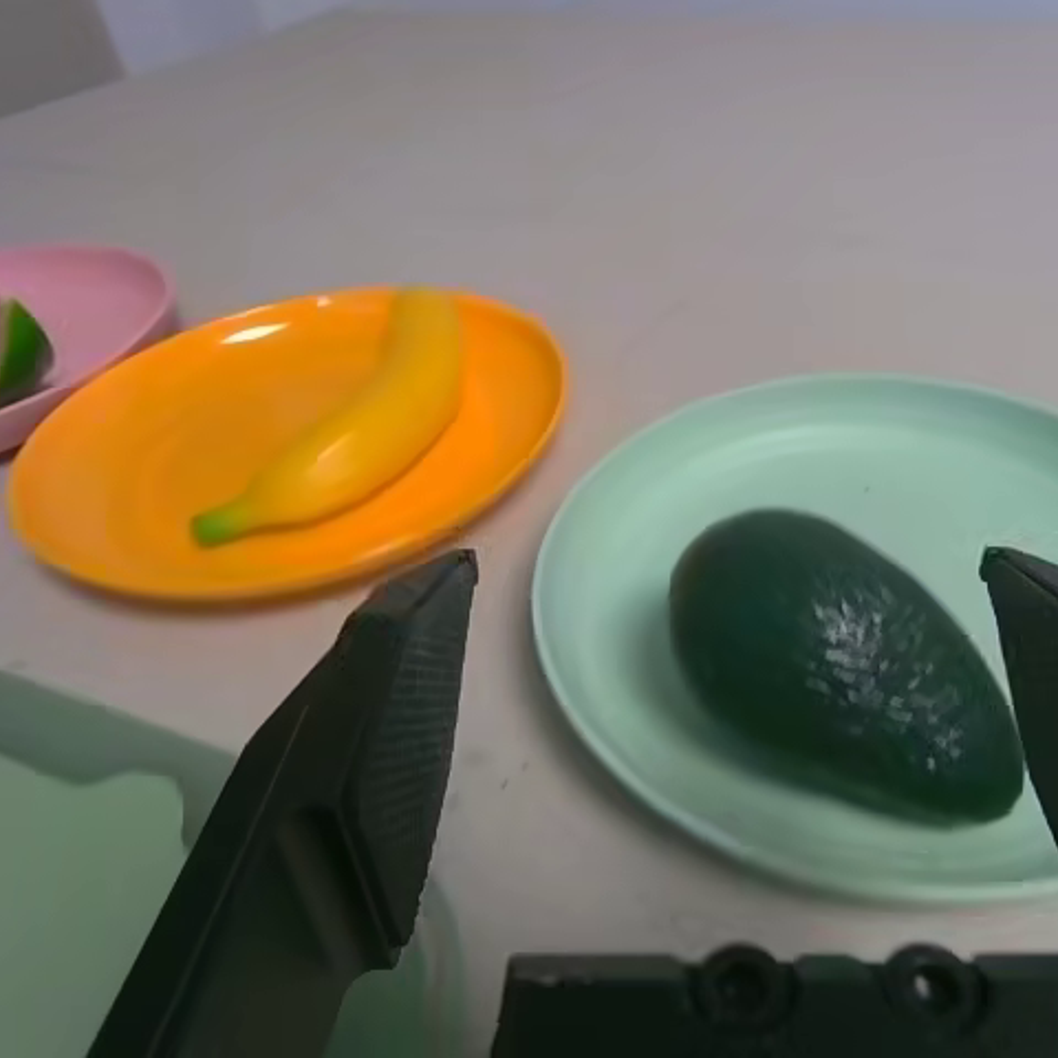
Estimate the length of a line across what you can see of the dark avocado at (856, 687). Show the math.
Real size ~ 8.2 cm
Opposite edges: (693, 540), (999, 816)
Size in pixels = sqrt((999 - 693)**2 + (816 - 540)**2) = 412 px
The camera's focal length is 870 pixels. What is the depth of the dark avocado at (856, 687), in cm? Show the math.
Distance from the camera = focal length * real size / size in pixels = 870 * 8.2 / 412 = 17.3 cm
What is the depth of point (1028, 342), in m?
0.334
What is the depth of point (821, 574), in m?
0.180
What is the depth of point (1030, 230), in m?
0.411
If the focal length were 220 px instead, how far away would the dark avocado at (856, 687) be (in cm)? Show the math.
Distance from the camera = focal length * real size / size in pixels = 220 * 8.2 / 412 = 4.4 cm
